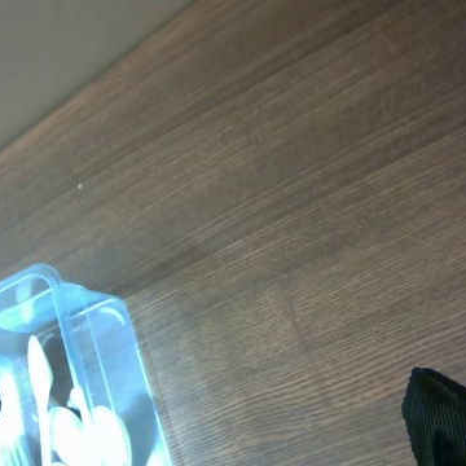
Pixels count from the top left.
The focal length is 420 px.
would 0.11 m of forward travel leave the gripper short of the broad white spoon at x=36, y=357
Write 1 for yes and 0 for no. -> 1
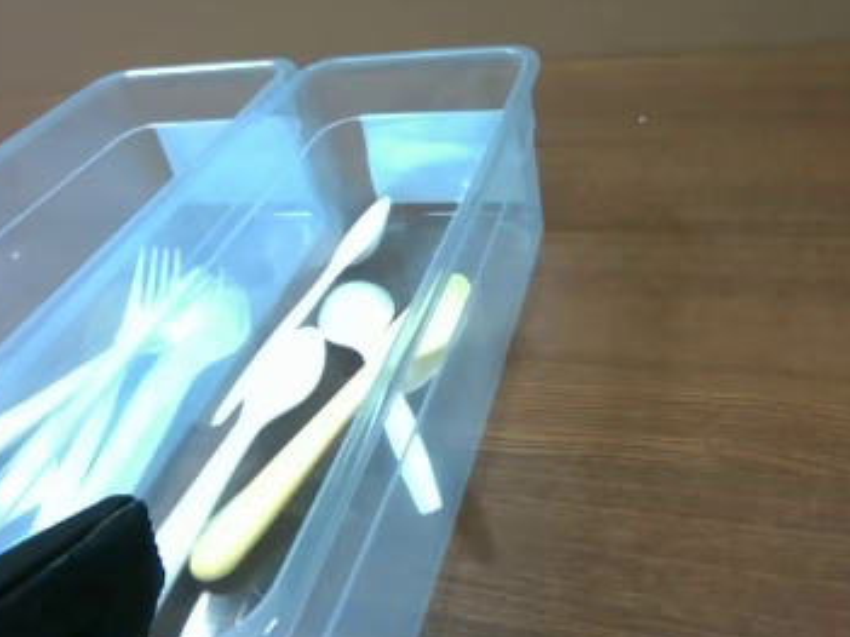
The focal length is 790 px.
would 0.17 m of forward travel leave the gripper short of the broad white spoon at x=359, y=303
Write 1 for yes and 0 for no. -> 1
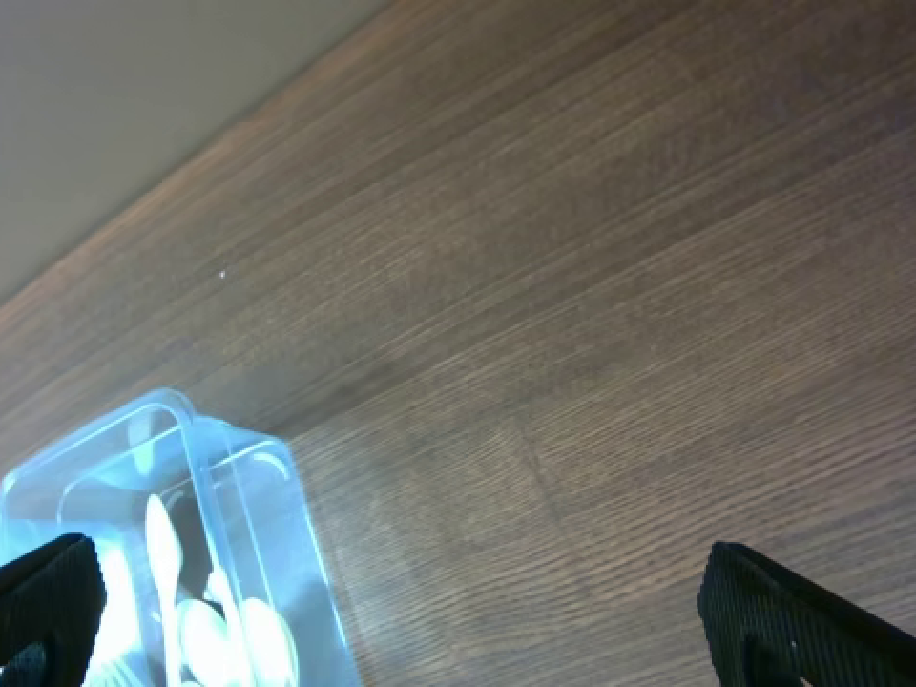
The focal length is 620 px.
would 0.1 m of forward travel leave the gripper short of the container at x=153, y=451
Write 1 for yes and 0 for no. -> 1
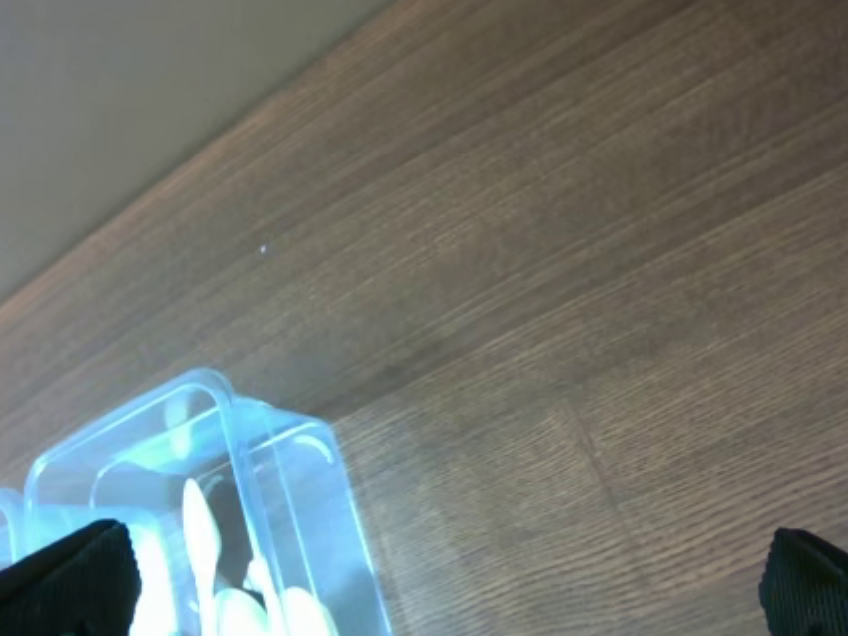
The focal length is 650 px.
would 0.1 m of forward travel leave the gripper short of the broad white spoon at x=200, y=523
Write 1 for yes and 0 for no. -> 1
